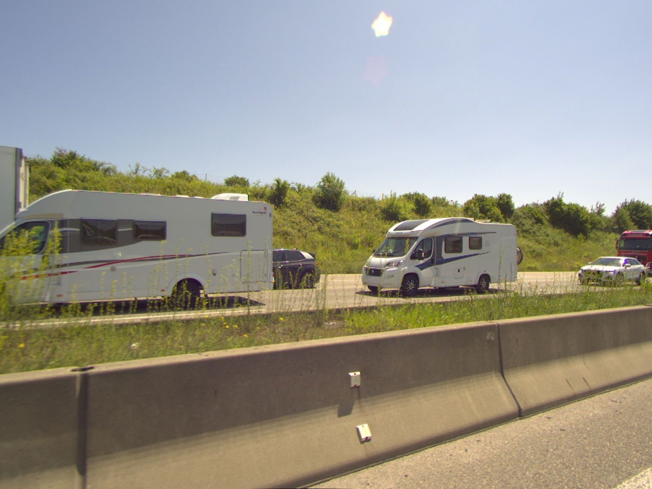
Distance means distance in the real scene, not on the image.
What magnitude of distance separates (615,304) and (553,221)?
2488 inches

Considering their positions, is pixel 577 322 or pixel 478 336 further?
pixel 577 322

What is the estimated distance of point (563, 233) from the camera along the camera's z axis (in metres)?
56.7

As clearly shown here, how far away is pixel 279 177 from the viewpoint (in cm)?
3575

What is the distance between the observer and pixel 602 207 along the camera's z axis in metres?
69.4

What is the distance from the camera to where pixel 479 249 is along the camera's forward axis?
52.7ft

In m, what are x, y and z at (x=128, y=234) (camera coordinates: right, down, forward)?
(-4.61, -0.23, 9.14)

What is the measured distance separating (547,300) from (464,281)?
968 centimetres

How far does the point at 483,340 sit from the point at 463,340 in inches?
11.8

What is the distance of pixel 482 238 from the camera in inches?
636

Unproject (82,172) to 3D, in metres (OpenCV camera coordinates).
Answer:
(-17.70, -5.05, 28.28)

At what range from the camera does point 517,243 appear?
1787 centimetres

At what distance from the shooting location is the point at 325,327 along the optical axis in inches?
158

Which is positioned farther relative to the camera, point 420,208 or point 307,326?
point 420,208

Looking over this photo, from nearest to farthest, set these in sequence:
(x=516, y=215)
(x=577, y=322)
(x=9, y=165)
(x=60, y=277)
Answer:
1. (x=577, y=322)
2. (x=60, y=277)
3. (x=9, y=165)
4. (x=516, y=215)

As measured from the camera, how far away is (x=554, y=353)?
175 inches

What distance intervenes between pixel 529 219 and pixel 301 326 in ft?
186

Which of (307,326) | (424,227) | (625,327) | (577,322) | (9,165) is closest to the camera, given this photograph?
(307,326)

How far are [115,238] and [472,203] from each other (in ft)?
159

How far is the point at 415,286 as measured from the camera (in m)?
14.3

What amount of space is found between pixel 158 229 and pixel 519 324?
9.49 meters

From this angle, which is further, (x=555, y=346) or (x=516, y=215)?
(x=516, y=215)

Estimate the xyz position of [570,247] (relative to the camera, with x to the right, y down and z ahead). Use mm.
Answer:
(31087, 397, 52811)
